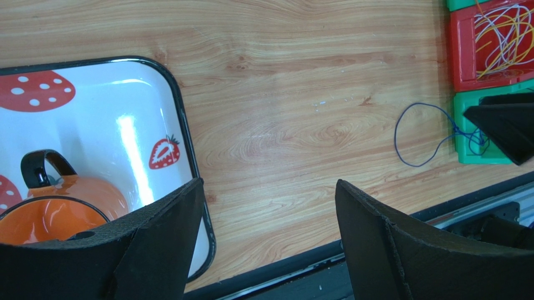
- how far ahead along the gripper direction is the strawberry-print tray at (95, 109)
[millimeters]
- 131 millimeters.
- how far ahead along the gripper direction is the orange mug
[millimeters]
- 51 millimeters.
- Should the TCP slide left or right to align with the strawberry-print tray?
- Left.
- The orange mug is on the left or the right of the end effector?
- Left.
